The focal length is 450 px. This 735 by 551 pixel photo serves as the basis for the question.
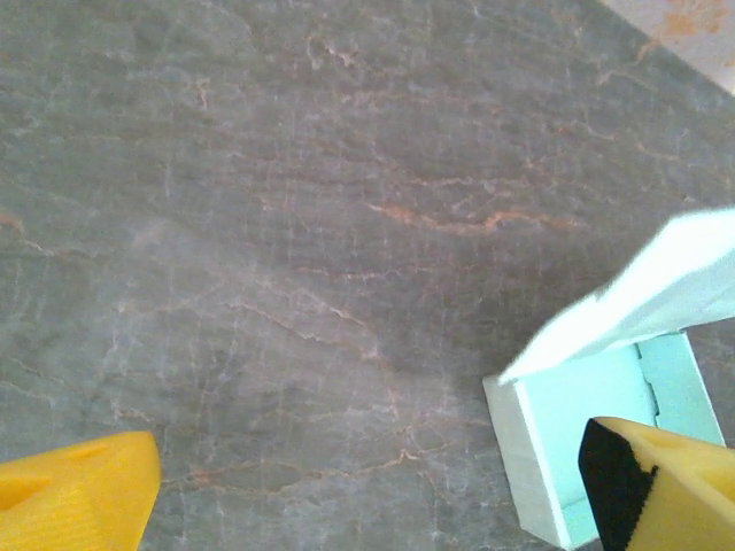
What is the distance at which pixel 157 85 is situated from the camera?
0.954 feet

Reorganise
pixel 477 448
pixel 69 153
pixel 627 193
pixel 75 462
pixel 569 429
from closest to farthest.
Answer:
pixel 75 462
pixel 69 153
pixel 477 448
pixel 569 429
pixel 627 193

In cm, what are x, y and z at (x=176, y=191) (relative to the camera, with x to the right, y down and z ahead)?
(-11.6, -5.3, 28.1)

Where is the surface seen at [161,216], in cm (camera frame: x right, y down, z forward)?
(-12.3, -3.7, 27.5)

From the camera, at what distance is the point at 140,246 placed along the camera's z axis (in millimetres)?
268

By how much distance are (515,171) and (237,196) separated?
0.719 feet

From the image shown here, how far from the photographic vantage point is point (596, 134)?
0.40 metres

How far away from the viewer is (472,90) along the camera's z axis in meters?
0.37

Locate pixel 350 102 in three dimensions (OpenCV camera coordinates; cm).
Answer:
(-0.8, -12.8, 33.1)

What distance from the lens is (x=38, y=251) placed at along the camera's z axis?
0.25 meters

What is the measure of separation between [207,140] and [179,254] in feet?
0.26

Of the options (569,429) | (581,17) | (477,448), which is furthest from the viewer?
(581,17)

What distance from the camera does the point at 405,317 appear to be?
0.31 m

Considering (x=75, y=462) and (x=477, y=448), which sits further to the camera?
(x=477, y=448)

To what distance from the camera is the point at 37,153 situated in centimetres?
26.2

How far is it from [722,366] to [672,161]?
19.2 cm

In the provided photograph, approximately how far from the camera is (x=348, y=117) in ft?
1.08

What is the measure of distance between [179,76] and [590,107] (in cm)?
34.5

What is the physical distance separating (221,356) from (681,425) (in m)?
0.34

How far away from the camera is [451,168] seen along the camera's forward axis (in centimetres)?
34.6

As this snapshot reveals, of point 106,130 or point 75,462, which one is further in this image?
point 106,130

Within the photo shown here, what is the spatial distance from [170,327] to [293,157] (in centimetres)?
13.6

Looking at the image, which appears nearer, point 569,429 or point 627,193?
point 569,429
